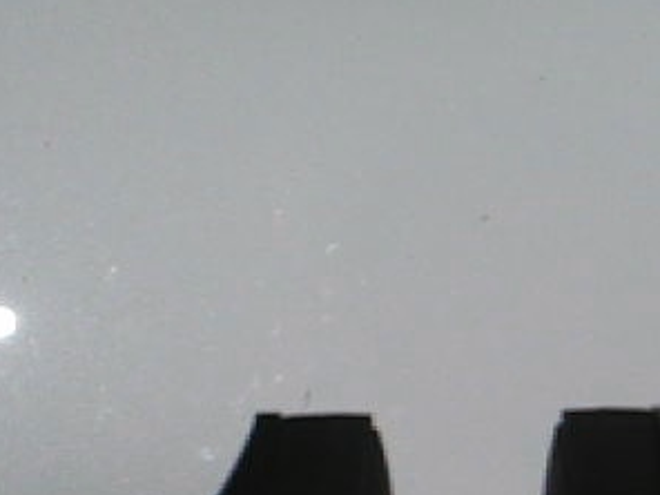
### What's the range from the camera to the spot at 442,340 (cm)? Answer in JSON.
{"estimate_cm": 39.4}

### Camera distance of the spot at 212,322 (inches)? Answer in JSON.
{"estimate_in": 15.5}

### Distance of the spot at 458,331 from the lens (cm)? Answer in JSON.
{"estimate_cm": 39.7}

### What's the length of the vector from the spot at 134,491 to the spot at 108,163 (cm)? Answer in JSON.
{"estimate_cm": 13.4}

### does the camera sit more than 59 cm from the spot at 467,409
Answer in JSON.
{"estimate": false}

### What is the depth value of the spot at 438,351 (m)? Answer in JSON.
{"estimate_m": 0.392}

